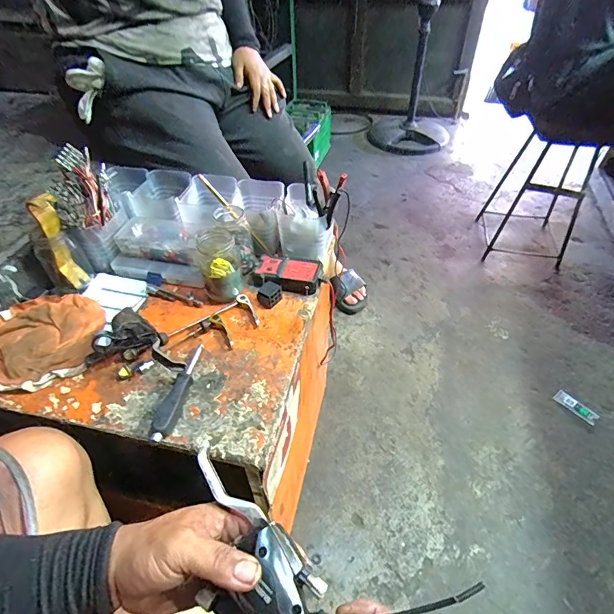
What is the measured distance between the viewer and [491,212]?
5.272 feet

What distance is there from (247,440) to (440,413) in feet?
2.25

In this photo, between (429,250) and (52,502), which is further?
(429,250)

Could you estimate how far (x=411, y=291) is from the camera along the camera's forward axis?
133.7 cm

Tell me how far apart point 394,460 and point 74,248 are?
78.9 cm

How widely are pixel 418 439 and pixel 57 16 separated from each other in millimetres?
1166

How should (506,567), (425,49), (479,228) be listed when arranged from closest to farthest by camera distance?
(506,567), (479,228), (425,49)

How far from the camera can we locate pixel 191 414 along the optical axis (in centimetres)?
51.1

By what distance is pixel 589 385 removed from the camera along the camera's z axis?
107.9cm

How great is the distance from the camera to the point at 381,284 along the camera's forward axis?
137.1 centimetres

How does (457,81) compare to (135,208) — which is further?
(457,81)

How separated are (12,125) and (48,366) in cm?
75.6

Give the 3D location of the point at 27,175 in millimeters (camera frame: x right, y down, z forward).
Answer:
(-553, -261, 803)

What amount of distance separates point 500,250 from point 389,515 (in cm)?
103.3

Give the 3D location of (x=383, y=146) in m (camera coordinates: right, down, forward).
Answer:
(0.386, -0.804, 2.034)

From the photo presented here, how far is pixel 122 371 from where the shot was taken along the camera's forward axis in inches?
21.49

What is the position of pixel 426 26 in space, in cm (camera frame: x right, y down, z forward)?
(53.1, -124.3, 179.6)

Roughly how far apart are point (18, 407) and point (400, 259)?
3.941ft

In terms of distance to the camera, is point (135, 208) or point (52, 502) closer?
point (52, 502)

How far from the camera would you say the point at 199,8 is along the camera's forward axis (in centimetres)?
78.1

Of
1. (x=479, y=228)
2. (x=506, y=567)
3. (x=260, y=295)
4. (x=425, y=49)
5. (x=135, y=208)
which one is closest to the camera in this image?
(x=260, y=295)

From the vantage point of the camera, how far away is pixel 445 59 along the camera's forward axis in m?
2.00

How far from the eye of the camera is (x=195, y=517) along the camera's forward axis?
33.4 centimetres
